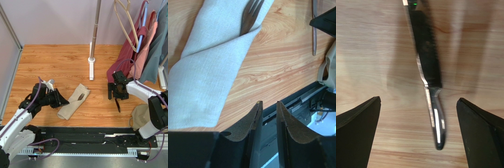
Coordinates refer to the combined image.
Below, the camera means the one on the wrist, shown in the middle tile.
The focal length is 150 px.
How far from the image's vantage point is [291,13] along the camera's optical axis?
32.3cm

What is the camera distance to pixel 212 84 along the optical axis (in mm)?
215

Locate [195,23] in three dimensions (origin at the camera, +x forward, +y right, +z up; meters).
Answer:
(0.188, -0.066, 0.071)

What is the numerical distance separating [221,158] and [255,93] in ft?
0.907

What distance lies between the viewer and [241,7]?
222mm

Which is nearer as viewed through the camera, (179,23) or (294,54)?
(179,23)

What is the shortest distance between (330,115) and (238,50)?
2.081 feet

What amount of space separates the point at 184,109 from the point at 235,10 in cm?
14.7

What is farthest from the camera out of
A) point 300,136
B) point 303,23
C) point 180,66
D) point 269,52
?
point 303,23

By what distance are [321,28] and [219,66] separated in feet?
0.837

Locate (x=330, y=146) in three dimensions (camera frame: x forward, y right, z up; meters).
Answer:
(0.029, 0.016, -0.013)

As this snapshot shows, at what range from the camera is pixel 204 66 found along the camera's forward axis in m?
0.200

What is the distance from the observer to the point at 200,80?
20.2cm

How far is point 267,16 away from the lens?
0.281 meters

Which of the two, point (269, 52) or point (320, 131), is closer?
point (269, 52)

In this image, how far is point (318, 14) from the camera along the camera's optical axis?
399mm

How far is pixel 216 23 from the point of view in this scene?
0.193 meters
